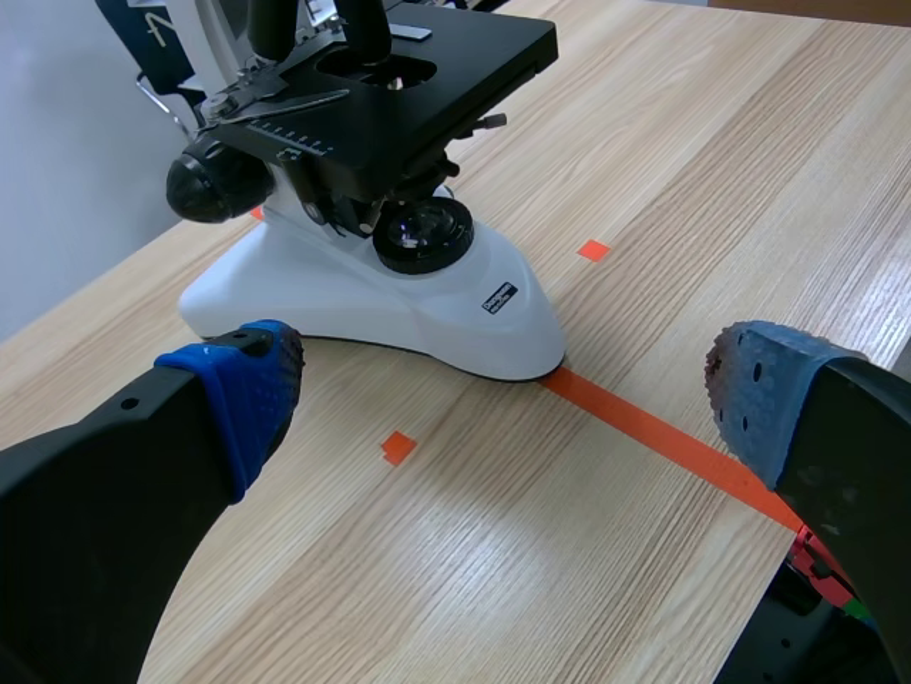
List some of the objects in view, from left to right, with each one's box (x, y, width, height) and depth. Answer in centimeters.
- white and black microscope: [168, 0, 397, 380], 24.9 cm
- small orange tape piece: [381, 432, 36, 34], 35.9 cm
- orange tape strip: [541, 368, 262, 164], 30.5 cm
- small orange tape piece: [578, 239, 33, 23], 43.4 cm

